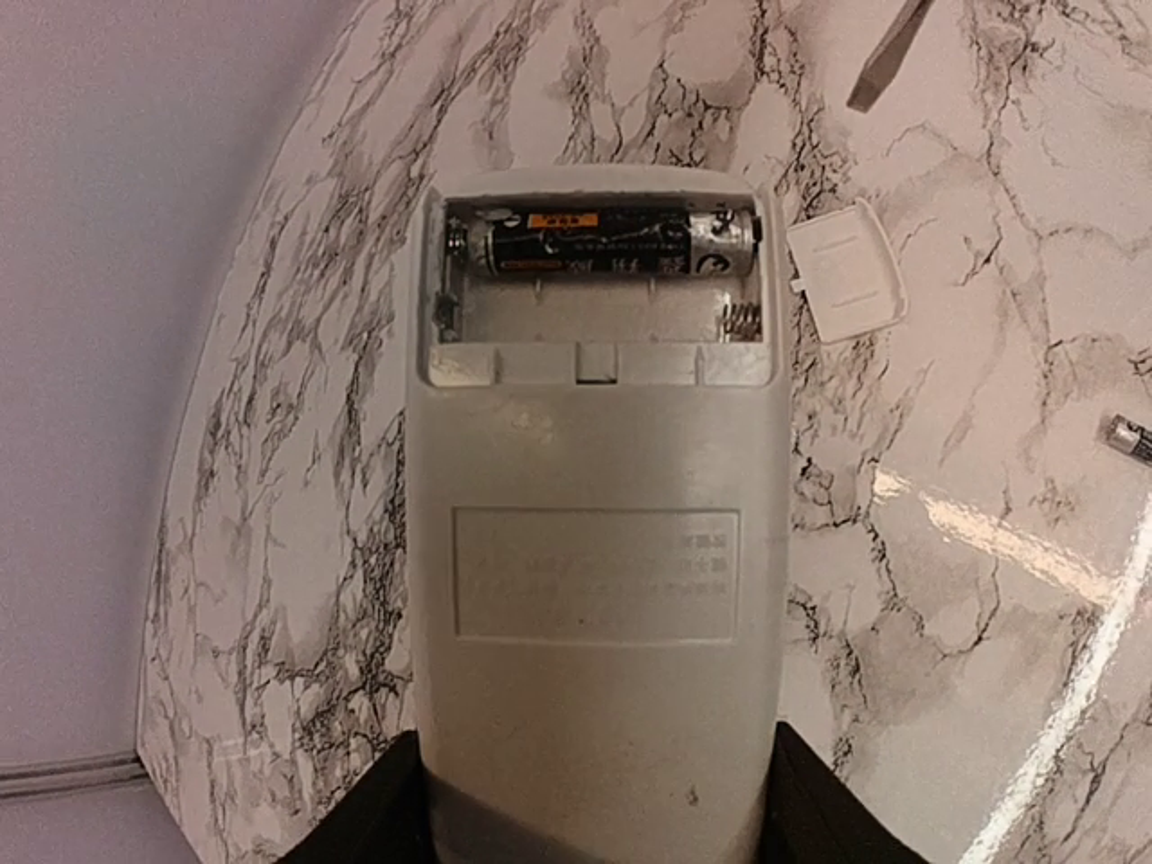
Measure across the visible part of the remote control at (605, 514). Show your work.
Actual size ~ 5.1 cm
Edge pixels: (409, 514), (787, 514)
Apparent size = 787 - 409 = 378 px
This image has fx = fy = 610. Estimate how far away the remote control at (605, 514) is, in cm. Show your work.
Depth = focal length * actual size / apparent size = 610 * 5.1 / 378 = 8.2 cm
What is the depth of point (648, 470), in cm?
7.9
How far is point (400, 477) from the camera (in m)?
0.298
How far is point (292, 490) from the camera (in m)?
0.347
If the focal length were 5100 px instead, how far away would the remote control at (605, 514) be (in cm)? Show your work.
Depth = focal length * actual size / apparent size = 5100 * 5.1 / 378 = 68.8 cm
